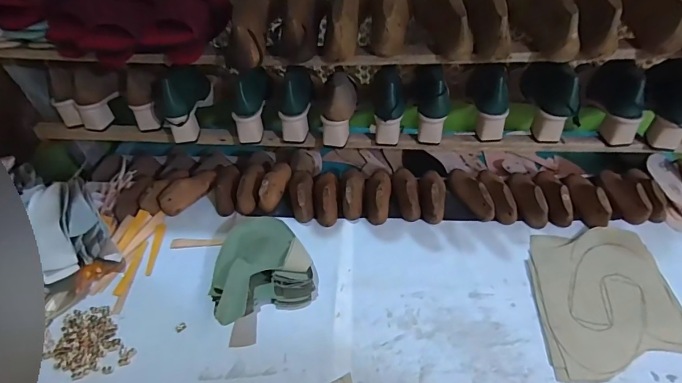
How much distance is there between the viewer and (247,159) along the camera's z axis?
0.987m

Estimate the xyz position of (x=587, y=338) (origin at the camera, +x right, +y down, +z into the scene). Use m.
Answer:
(0.383, 0.229, 0.621)

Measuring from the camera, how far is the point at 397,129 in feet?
2.582

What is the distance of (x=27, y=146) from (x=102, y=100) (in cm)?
42.4

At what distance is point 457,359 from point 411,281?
14.9cm

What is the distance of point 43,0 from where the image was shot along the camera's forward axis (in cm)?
63.1

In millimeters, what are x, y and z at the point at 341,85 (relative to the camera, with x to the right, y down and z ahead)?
(2, -202, 760)

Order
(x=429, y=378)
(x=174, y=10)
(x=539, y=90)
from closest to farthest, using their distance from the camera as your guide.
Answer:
1. (x=429, y=378)
2. (x=174, y=10)
3. (x=539, y=90)

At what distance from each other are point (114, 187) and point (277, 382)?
0.565 m

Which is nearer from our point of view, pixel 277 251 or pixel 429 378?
pixel 429 378

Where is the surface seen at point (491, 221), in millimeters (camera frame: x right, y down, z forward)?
(299, 61, 797)

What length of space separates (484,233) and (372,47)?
410 mm

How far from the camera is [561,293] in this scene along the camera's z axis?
2.210ft

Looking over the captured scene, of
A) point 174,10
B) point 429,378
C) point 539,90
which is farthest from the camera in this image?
point 539,90

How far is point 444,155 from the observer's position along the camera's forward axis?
1.123 m

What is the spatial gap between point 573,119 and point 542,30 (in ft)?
0.603

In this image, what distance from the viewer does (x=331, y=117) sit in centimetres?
74.5

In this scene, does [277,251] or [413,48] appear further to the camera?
[277,251]

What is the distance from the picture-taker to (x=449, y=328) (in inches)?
25.83

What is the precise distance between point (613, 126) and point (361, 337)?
608 millimetres

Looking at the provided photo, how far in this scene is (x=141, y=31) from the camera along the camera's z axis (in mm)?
624

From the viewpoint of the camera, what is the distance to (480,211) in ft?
2.566

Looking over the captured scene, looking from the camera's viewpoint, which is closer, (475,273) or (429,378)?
(429,378)
